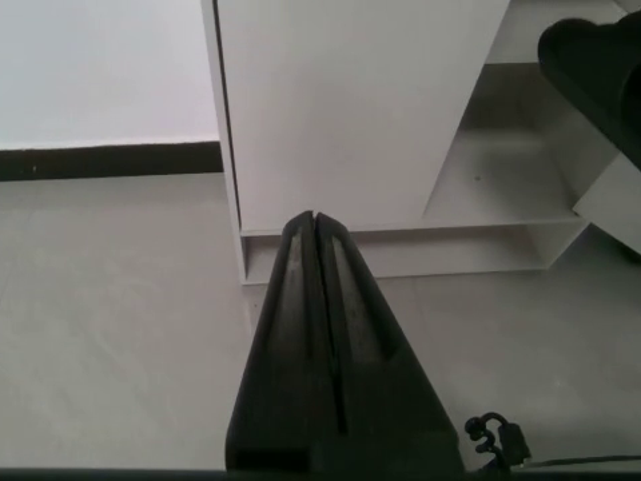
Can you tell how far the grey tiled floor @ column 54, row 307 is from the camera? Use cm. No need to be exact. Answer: Looks like 53 centimeters.
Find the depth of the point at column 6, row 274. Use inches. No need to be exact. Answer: I'd say 21 inches.
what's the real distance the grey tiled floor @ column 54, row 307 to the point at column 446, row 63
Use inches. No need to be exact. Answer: That's roughly 21 inches.
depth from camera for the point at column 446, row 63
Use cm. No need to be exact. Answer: I'd estimate 35 centimeters.
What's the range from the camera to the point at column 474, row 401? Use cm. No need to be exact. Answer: Roughly 53 centimeters from the viewpoint.
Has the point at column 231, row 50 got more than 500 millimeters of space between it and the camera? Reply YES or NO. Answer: NO.
